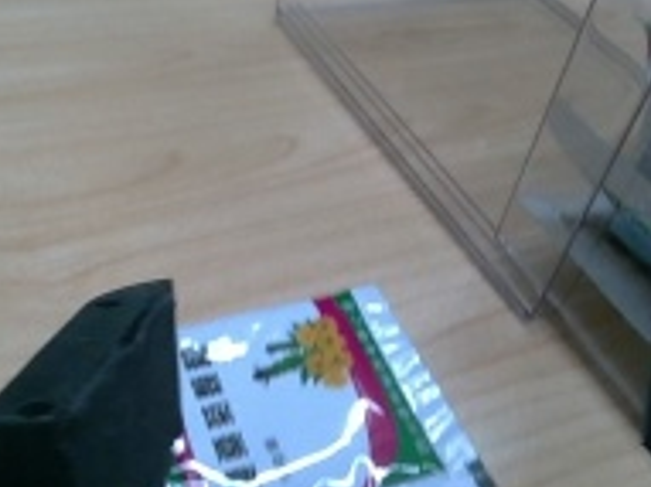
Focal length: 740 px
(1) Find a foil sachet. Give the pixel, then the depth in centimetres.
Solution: (311,444), 18.0 cm
